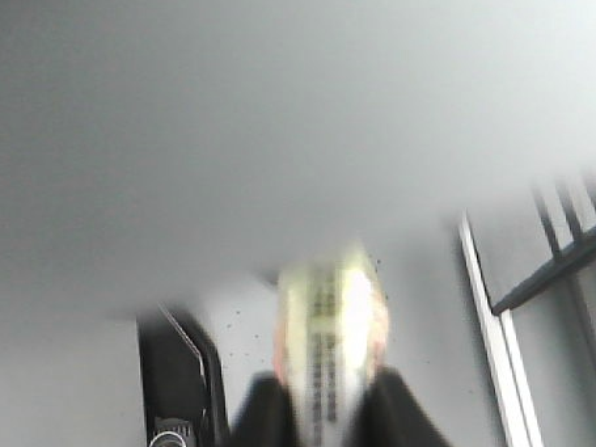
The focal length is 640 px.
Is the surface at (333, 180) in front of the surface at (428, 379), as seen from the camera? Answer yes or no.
Yes

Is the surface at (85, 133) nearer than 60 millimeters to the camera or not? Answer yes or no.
No

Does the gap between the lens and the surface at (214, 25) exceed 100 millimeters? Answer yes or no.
No

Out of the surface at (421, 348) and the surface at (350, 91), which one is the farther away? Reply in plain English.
The surface at (421, 348), it's more distant.

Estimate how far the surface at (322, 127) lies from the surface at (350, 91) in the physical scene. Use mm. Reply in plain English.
~9 millimeters

